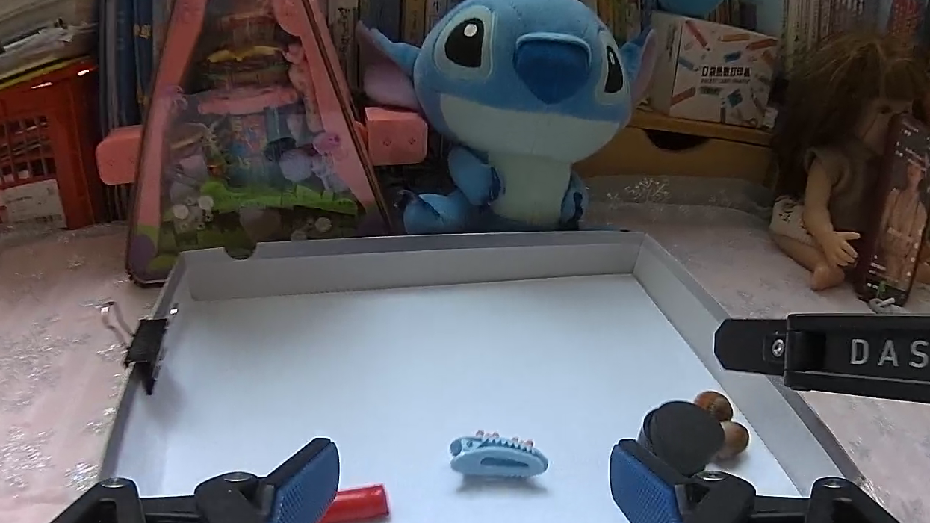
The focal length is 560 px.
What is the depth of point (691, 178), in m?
0.49
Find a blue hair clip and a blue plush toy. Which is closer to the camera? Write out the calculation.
Blue hair clip: pixel (483, 454), depth ≈ 22.1 cm
Blue plush toy: pixel (521, 76), depth ≈ 31.4 cm
Depths: 22.1 < 31.4
Answer: blue hair clip
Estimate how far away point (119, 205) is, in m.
0.38
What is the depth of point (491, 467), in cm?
22.4
